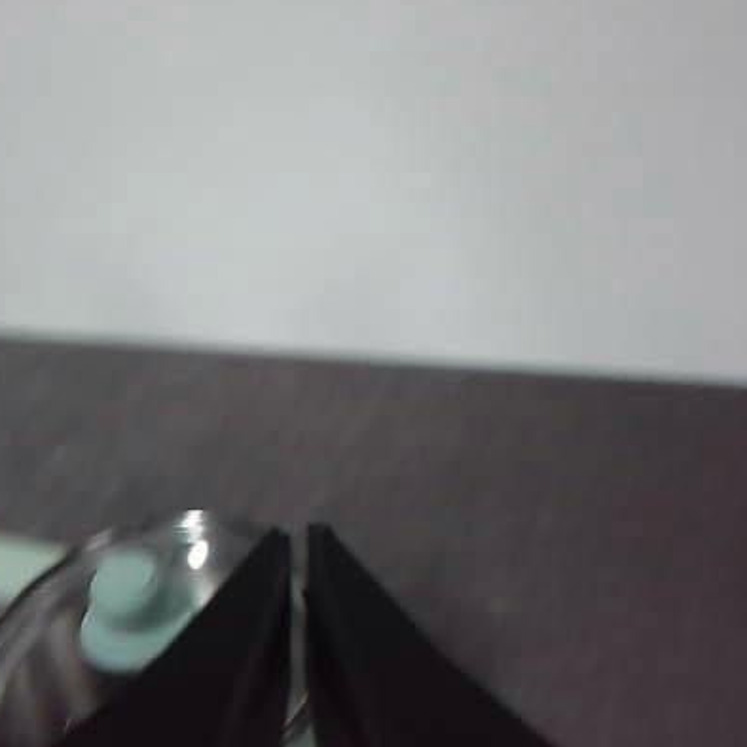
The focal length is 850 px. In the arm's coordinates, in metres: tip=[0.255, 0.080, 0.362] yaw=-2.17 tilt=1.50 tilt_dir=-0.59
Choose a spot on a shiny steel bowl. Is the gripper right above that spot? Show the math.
Shiny steel bowl: at (33, 685)
Where the gripper would land: below the picture
Gap right in the picture ≈ -0.159 m
Gap up in the picture ≈ 0.192 m
Picture right, in the arm's axes = (cos(yaw), sin(yaw)) = (cos(-2.17), sin(-2.17)) = (-0.564, -0.826)
Picture up, in the arm's axes = (-sin(yaw), cos(yaw)) = (0.826, -0.564)
Move = gap right × picture right + gap up × picture up = -0.159 × (-0.564, -0.826) + 0.192 × (0.826, -0.564) = (0.248, 0.023) m
Target = tip + move = (0.255, 0.080) + (0.248, 0.023) = (0.503, 0.103) m
Length of the move = √(0.248² + 0.023²) = 0.249 m
Lined up (within 0.02 m)? 0.249 ≥ 0.02, so no
